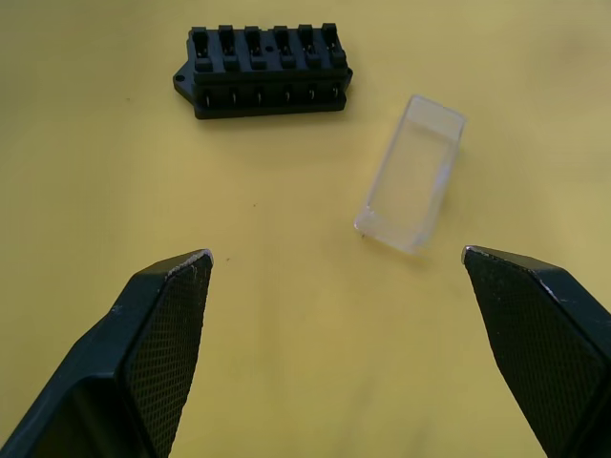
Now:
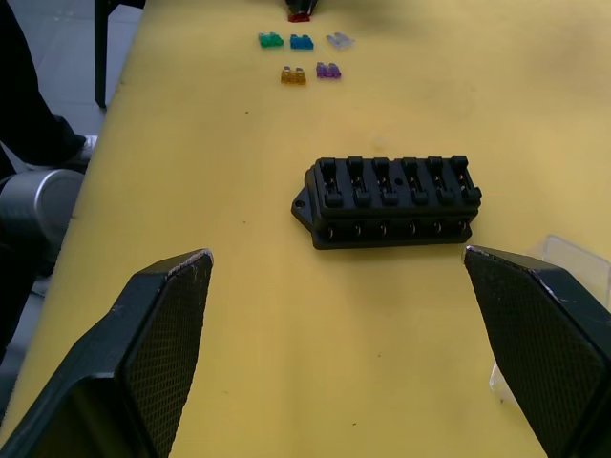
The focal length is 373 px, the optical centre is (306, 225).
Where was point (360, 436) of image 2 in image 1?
[233, 267]
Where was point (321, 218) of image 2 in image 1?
[196, 86]
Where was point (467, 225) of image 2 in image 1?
[339, 91]
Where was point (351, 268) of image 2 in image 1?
[235, 137]
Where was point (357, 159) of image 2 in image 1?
[227, 28]
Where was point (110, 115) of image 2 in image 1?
out of view
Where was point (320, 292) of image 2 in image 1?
[204, 159]
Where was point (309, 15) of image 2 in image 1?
out of view
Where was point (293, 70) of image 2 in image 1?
out of view
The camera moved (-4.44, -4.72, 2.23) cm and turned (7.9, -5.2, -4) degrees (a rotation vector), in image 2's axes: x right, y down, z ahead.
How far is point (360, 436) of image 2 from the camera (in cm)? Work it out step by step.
Same point in image 1: (233, 267)
Lens distortion: small
Without the rotation = (233, 267) rotated by (-7.9, 5.2, 4) degrees = (262, 315)
Disparity in y = 315 - 436 = -121 px
Pixels from centre = 315 - 225 = 90 px
Depth = (focal length · move down - pixels from centre · move ahead) / disparity = (373 · (-4.72) - 90 · 2.23) / (-121) = (-1760.56 - 200.7) / (-121) = -1961.26 / (-121) = 16.2 cm
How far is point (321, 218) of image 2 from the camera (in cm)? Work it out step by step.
Same point in image 1: (196, 86)
Lens distortion: small
Without the rotation = (196, 86) rotated by (-7.9, 5.2, 4) degrees = (243, 139)
Disparity in y = 139 - 218 = -79 px
Pixels from centre = 139 - 225 = -86 px
Depth = (focal length · move down - pixels from centre · move ahead) / disparity = (373 · (-4.72) - (-86) · 2.23) / (-79) = (-1760.56 - (-191.78)) / (-79) = -1568.78 / (-79) = 19.9 cm
